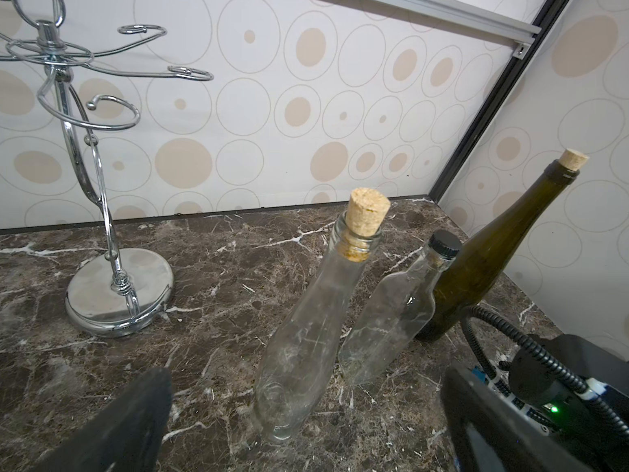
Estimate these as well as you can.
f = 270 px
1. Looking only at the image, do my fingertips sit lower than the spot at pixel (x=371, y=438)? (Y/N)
N.
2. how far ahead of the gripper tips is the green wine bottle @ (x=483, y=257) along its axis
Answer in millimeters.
Something like 259 millimeters.
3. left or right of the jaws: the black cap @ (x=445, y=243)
Right for the black cap @ (x=445, y=243).
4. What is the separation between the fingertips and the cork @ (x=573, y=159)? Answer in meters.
approx 0.37 meters
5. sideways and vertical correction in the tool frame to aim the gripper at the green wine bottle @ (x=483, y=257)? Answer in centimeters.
It's 25 centimeters right and 12 centimeters down.
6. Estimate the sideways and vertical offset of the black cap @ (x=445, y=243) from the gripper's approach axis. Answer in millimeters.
The alignment correction needed for the black cap @ (x=445, y=243) in the end effector's frame is 132 millimeters right and 42 millimeters down.
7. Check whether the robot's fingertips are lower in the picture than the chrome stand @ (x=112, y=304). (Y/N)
Y.
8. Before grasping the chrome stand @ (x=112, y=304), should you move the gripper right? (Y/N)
N
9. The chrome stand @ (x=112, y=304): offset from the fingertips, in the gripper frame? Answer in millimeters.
Go 281 millimeters left, 187 millimeters down and 244 millimeters forward.
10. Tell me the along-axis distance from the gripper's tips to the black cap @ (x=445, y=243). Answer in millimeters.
160 millimeters more.
